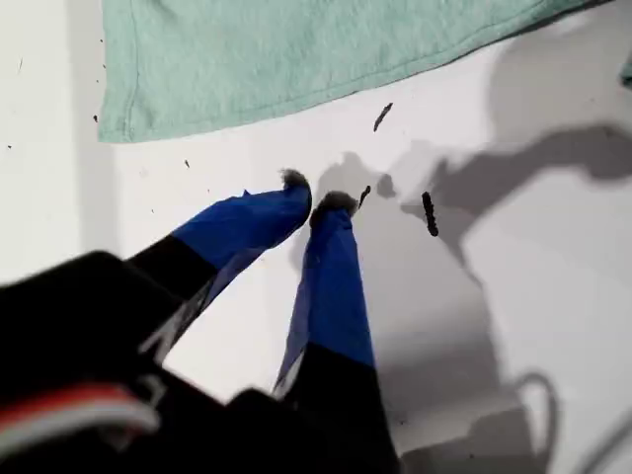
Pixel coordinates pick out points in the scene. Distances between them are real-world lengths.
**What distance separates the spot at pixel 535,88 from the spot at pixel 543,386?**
The distance from the spot at pixel 535,88 to the spot at pixel 543,386 is 9.7 cm.

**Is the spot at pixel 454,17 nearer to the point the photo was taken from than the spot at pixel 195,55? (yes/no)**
Yes

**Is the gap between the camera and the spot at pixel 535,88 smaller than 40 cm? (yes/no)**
Yes

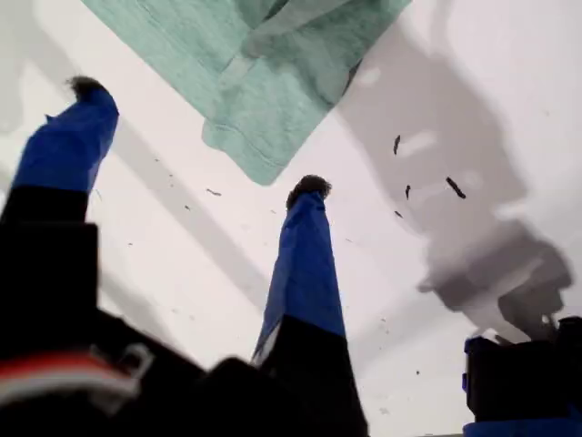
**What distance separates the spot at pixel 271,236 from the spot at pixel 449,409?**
The distance from the spot at pixel 271,236 to the spot at pixel 449,409 is 19.7 cm.

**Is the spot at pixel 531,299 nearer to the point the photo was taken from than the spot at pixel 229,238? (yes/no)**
Yes

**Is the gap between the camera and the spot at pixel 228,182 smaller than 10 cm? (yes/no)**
No

